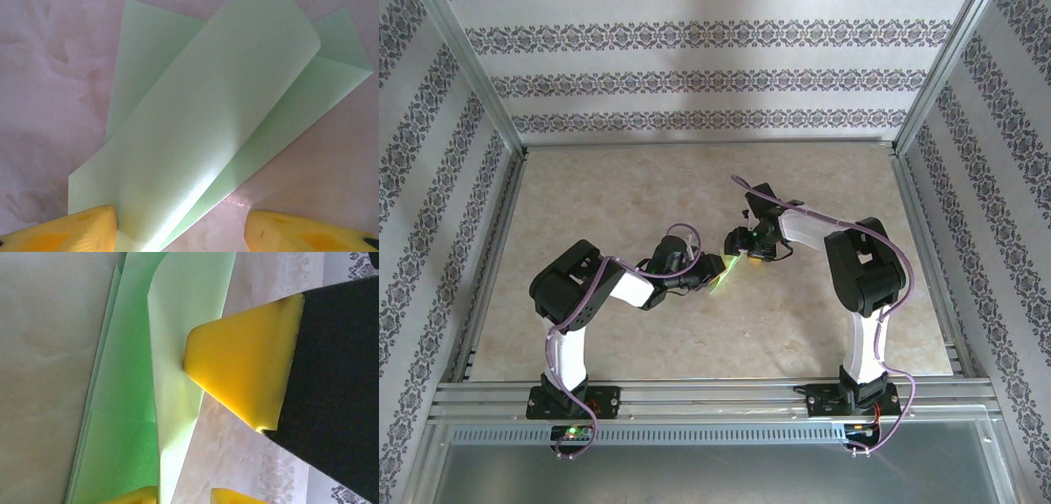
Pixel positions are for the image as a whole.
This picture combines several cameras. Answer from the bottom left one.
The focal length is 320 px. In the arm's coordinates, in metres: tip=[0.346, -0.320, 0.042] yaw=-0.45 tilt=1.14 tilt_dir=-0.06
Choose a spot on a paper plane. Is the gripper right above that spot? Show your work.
Paper plane: at (166, 353)
Where the gripper would land: (118, 486)
Error right in the image ≈ 0.005 m
Error up in the image ≈ 0.045 m
Image right, in the arm's axes = (cos(yaw), sin(yaw)) = (cos(-0.45), sin(-0.45)) = (0.900, -0.435)
Image up, in the arm's axes = (-sin(yaw), cos(yaw)) = (0.435, 0.900)
Move = error right × image right + error up × image up = 0.005 × (0.900, -0.435) + 0.045 × (0.435, 0.900) = (0.024, 0.038) m
New position = tip + move = (0.346, -0.320) + (0.024, 0.038) = (0.370, -0.282) m
Distance to move = √(0.024² + 0.038²) = 0.045 m
Lined up (within 0.02 m)? 0.045 ≥ 0.02, so no
